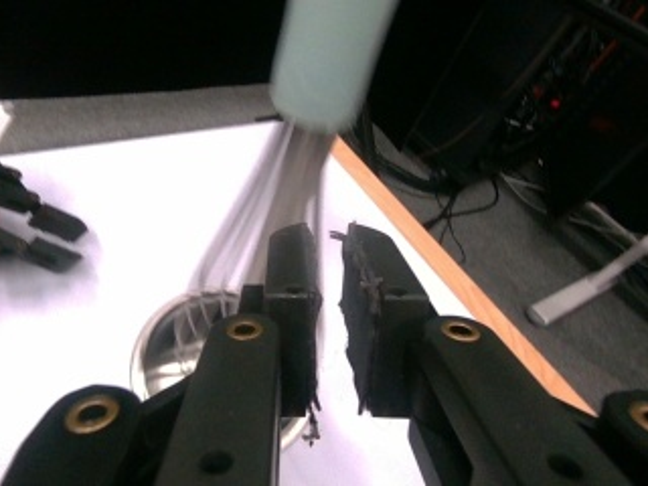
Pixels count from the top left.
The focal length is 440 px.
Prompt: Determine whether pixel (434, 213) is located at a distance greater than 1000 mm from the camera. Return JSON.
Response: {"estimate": true}

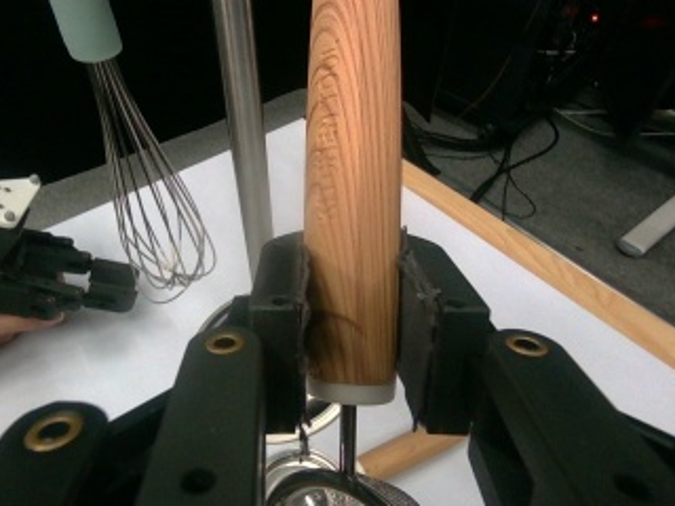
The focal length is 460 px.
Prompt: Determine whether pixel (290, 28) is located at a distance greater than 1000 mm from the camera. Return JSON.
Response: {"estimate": true}

